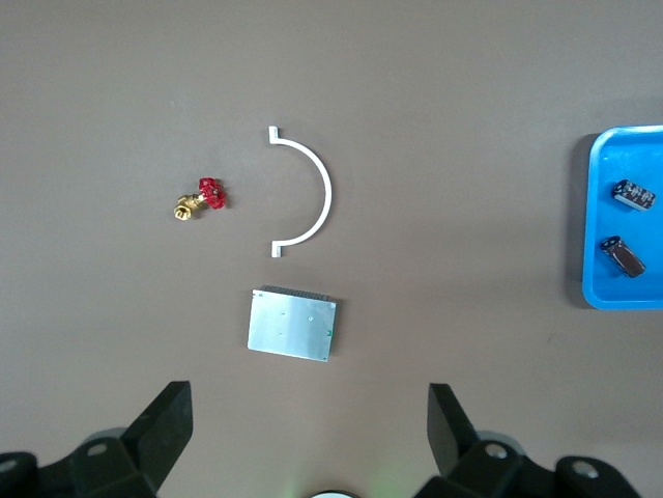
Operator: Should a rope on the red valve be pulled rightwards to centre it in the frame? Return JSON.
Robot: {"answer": "yes"}
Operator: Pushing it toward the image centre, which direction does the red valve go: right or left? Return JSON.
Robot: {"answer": "right"}
